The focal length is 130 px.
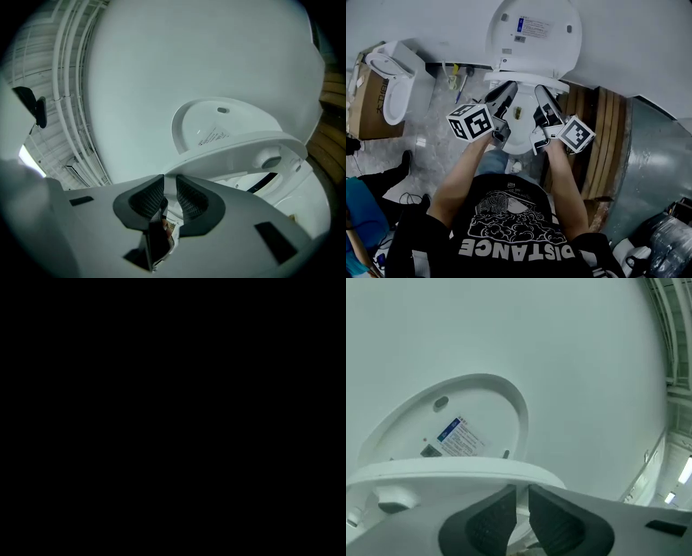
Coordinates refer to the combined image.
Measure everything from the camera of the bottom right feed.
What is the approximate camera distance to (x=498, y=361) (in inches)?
15.78

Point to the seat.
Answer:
(440, 470)

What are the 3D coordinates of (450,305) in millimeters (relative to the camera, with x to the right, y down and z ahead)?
(-204, -330, 309)

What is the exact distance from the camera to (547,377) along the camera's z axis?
0.486 metres

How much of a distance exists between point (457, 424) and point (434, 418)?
0.207 feet

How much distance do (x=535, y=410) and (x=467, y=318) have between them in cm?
38.4

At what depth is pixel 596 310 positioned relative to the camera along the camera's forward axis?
1.661ft

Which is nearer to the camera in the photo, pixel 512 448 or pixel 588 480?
pixel 512 448

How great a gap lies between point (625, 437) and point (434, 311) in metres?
1.294

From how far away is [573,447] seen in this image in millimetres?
645

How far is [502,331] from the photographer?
1.253 ft

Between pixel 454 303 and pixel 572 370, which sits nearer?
pixel 454 303

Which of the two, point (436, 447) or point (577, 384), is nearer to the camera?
point (436, 447)

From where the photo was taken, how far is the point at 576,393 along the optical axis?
565 millimetres

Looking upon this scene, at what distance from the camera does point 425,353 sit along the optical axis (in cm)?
32.1

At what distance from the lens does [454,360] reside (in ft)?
1.178

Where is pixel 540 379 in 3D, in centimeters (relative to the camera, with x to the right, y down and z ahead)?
(7.7, -13.8, 47.4)

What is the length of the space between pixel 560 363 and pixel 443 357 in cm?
40.9
